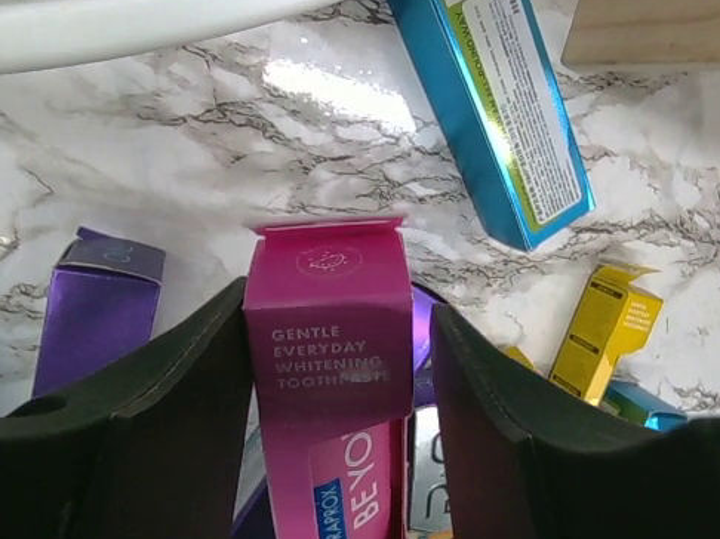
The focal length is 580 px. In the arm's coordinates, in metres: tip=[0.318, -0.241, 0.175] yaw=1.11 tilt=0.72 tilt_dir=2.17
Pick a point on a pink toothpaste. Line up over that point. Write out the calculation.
Pink toothpaste: at (348, 465)
Going straight down, the gripper lands at: (346, 319)
Offset right in the image ≈ -0.004 m
Offset up in the image ≈ -0.034 m
Image right, in the arm's axes = (cos(yaw), sin(yaw)) = (cos(1.11), sin(1.11)) = (0.445, 0.896)
Image up, in the arm's axes = (-sin(yaw), cos(yaw)) = (-0.896, 0.445)
Move = offset right * image right + offset up * image up = -0.004 * (0.445, 0.896) + (-0.034) * (-0.896, 0.445) = (0.029, -0.019) m
New position = tip + move = (0.318, -0.241) + (0.029, -0.019) = (0.347, -0.260) m
Distance to move = sqrt(0.029^2 + (-0.019)^2) = 0.035 m
Lined up to begin with (within 0.02 m)? 0.035 >= 0.02, so no
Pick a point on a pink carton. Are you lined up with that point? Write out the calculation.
Pink carton: at (329, 320)
Going straight down, the gripper lands at: (346, 319)
Offset right in the image ≈ -0.012 m
Offset up in the image ≈ 0.012 m
Image right, in the arm's axes = (cos(yaw), sin(yaw)) = (cos(1.11), sin(1.11)) = (0.445, 0.896)
Image up, in the arm's axes = (-sin(yaw), cos(yaw)) = (-0.896, 0.445)
Move = offset right * image right + offset up * image up = -0.012 * (0.445, 0.896) + 0.012 * (-0.896, 0.445) = (-0.016, -0.005) m
New position = tip + move = (0.318, -0.241) + (-0.016, -0.005) = (0.302, -0.246) m
Distance to move = sqrt((-0.016)^2 + (-0.005)^2) = 0.017 m
Lined up (within 0.02 m)? 0.017 < 0.02, so yes
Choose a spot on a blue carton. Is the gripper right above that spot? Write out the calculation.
Blue carton: at (464, 17)
Going straight down, the gripper lands at: (346, 319)
Offset right in the image ≈ 0.100 m
Offset up in the image ≈ 0.090 m
Image right, in the arm's axes = (cos(yaw), sin(yaw)) = (cos(1.11), sin(1.11)) = (0.445, 0.896)
Image up, in the arm's axes = (-sin(yaw), cos(yaw)) = (-0.896, 0.445)
Move = offset right * image right + offset up * image up = 0.100 * (0.445, 0.896) + 0.090 * (-0.896, 0.445) = (-0.036, 0.130) m
New position = tip + move = (0.318, -0.241) + (-0.036, 0.130) = (0.282, -0.111) m
Distance to move = sqrt((-0.036)^2 + 0.130^2) = 0.135 m
Lined up (within 0.02 m)? 0.135 >= 0.02, so no
